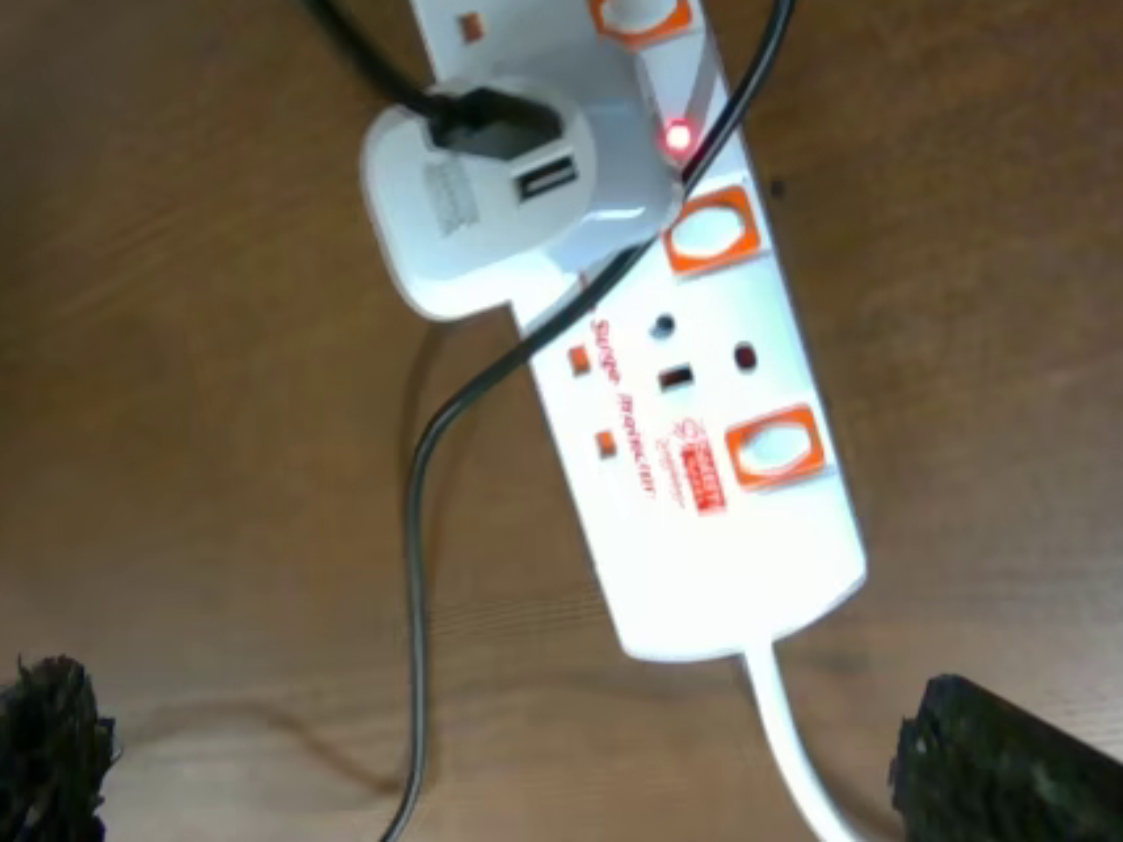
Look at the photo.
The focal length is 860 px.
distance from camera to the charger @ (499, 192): 17.9cm
